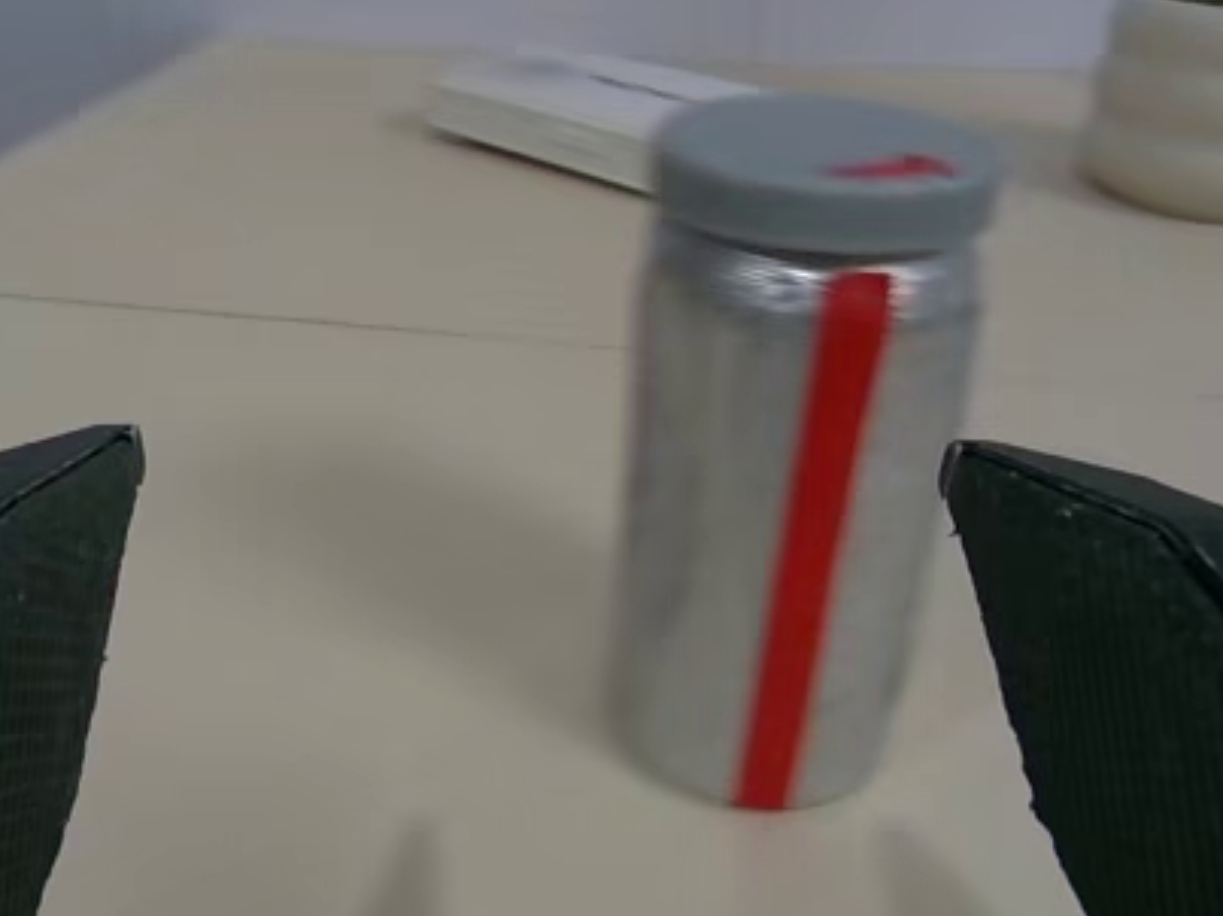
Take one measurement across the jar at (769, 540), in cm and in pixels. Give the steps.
True size ~ 12.3 cm
Opposite edges: (730, 803), (837, 101)
Size in the image = sqrt((837 - 730)**2 + (803 - 101)**2) = 710 px
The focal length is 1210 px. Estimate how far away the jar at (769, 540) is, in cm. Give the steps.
Depth = focal length * true size / size in the image = 1210 * 12.3 / 710 = 21.0 cm
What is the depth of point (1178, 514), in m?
0.077
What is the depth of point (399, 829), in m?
0.207
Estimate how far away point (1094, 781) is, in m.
0.079
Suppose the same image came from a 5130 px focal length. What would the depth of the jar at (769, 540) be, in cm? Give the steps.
Depth = focal length * true size / size in the image = 5130 * 12.3 / 710 = 88.9 cm
